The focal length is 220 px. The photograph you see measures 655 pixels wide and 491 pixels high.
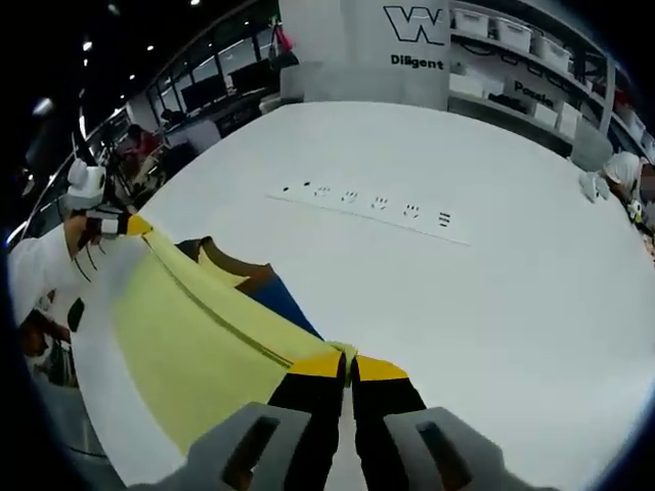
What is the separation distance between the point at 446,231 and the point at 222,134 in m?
2.074

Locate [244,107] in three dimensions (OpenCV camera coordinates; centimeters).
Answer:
(-91.2, -141.3, 156.4)

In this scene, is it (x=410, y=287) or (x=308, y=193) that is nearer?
(x=410, y=287)

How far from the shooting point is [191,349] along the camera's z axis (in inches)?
6.05

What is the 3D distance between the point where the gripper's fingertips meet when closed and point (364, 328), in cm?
4.5

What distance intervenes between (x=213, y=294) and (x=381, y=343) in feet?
0.527

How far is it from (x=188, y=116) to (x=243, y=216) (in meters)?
2.693

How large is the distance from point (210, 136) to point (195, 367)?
2145 mm

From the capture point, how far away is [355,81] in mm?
658

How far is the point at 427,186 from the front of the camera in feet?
0.918

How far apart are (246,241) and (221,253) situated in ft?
0.116

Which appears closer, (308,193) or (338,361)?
(338,361)

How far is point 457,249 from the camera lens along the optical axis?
209 mm

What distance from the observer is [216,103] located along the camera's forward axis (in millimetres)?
1842

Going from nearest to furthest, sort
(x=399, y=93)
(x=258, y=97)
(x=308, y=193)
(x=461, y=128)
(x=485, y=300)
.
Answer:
1. (x=485, y=300)
2. (x=308, y=193)
3. (x=461, y=128)
4. (x=399, y=93)
5. (x=258, y=97)

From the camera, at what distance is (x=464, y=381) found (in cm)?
12.9

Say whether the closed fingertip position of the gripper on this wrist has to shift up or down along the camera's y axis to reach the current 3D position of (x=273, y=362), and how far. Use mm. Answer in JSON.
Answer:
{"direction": "down", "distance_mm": 26}

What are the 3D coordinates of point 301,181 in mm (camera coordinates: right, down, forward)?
(-59, -115, 320)

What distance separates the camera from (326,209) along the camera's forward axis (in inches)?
10.60

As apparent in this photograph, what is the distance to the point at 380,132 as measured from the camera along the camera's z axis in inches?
16.59

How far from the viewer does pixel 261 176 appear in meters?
0.352

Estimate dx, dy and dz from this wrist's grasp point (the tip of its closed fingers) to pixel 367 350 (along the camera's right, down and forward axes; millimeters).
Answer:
(12, 21, 32)

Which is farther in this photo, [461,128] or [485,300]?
[461,128]

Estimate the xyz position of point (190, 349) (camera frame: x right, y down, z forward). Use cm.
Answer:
(-14.0, 8.9, 15.4)

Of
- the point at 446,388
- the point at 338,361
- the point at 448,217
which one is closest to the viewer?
the point at 338,361

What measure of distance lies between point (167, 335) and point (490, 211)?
16.62 inches

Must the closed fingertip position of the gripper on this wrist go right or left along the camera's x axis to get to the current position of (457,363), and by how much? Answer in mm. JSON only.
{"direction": "right", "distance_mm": 85}
